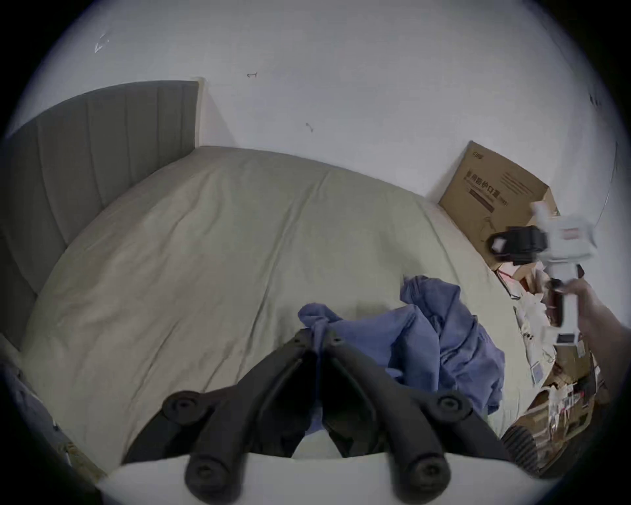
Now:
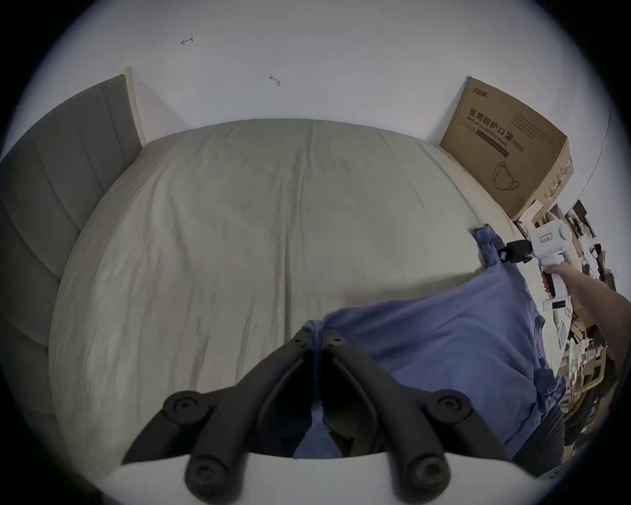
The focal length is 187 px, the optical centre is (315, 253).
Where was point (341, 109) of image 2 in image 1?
[356, 161]
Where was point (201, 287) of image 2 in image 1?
[229, 236]
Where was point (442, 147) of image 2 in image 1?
[439, 205]
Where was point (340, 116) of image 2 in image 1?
[355, 167]
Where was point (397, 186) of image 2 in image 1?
[379, 220]
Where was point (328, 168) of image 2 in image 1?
[331, 199]
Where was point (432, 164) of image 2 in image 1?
[420, 214]
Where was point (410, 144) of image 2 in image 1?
[407, 198]
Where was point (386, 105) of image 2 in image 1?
[394, 163]
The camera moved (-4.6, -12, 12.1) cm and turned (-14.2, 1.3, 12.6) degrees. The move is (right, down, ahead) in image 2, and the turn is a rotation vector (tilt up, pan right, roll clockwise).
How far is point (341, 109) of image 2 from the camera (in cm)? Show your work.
Match in image 1: (356, 161)
Lens distortion: too large to triangulate
Depth by eye ≈ 63.3 cm
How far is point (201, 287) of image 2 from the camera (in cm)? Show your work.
Match in image 1: (229, 236)
Lens distortion: too large to triangulate
Depth by eye ≈ 20.4 cm
